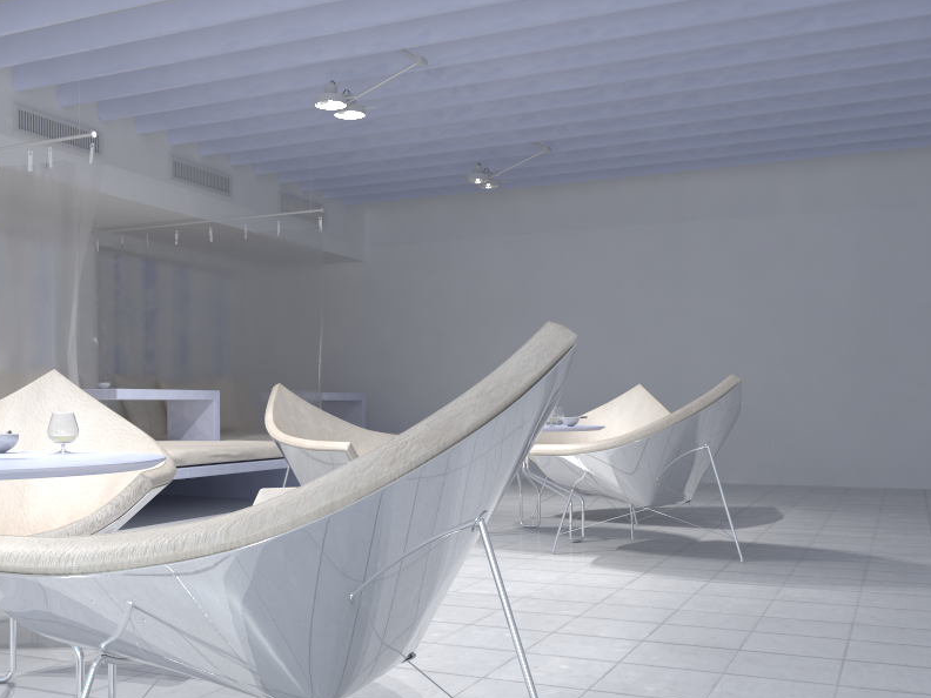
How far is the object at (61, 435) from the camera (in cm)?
234.7
